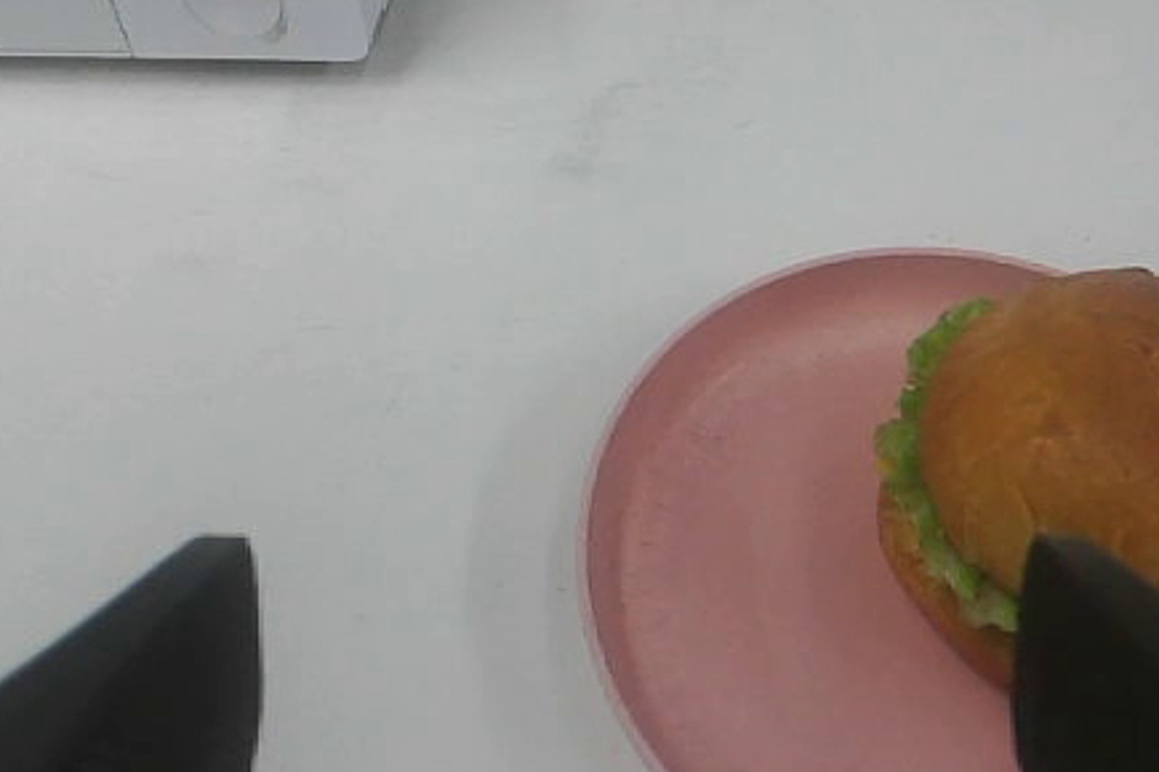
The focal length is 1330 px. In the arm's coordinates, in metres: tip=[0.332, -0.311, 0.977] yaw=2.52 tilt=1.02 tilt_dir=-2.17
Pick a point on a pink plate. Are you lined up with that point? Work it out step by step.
Pink plate: pixel (723, 626)
Spot straight below the gripper: below the picture
Offset right in the picture ≈ 0.023 m
Offset up in the picture ≈ 0.100 m
Picture right, in the arm's axes = (cos(yaw), sin(yaw)) = (cos(2.52), sin(2.52)) = (-0.813, 0.582)
Picture up, in the arm's axes = (-sin(yaw), cos(yaw)) = (-0.582, -0.813)
Move = offset right × picture right + offset up × picture up = 0.023 × (-0.813, 0.582) + 0.100 × (-0.582, -0.813) = (-0.077, -0.068) m
New position = tip + move = (0.332, -0.311) + (-0.077, -0.068) = (0.255, -0.379) m
Length of the move = √((-0.077)² + (-0.068)²) = 0.103 m
Lined up (within 0.02 m)? 0.103 ≥ 0.02, so no
